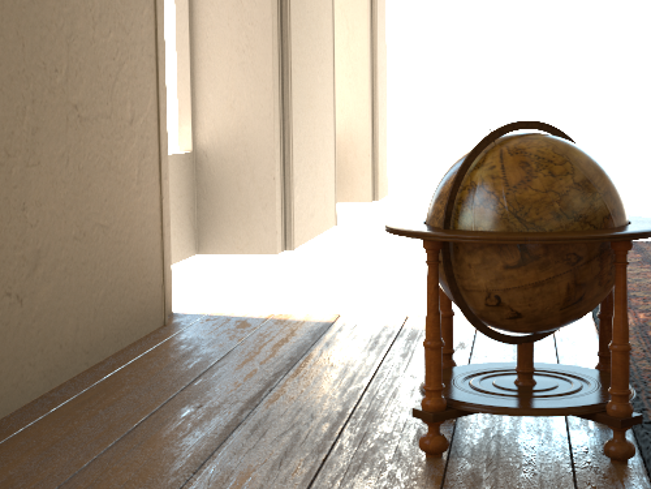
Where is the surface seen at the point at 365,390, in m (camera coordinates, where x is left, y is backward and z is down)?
(-0.22, -6.29, 0.79)

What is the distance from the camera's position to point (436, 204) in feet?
16.8

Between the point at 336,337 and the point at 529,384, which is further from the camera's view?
the point at 336,337

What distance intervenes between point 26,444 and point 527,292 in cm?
238

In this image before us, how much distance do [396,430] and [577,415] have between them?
2.93 ft

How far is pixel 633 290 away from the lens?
9.57m

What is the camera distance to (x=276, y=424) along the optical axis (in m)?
5.58

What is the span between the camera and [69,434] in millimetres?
5444

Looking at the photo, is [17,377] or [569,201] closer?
[569,201]

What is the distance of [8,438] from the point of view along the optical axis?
5414 mm

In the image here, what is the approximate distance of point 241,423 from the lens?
18.5 feet

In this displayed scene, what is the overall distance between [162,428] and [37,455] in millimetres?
655

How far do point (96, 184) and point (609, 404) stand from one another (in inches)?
140

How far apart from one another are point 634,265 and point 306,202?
4.30 meters

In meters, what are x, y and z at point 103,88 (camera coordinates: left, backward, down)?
(1.38, -7.16, -0.97)

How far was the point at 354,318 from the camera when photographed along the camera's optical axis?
27.9ft

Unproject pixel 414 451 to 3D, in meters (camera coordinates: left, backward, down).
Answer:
(-0.39, -5.11, 0.91)

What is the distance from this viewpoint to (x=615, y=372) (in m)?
4.84

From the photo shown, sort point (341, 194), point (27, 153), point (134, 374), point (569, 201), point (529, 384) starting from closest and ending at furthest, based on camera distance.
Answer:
point (569, 201)
point (529, 384)
point (27, 153)
point (134, 374)
point (341, 194)

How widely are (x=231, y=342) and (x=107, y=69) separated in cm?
195

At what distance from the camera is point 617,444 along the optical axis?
191 inches

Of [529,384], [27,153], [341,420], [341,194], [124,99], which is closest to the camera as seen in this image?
[529,384]

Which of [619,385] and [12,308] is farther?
[12,308]
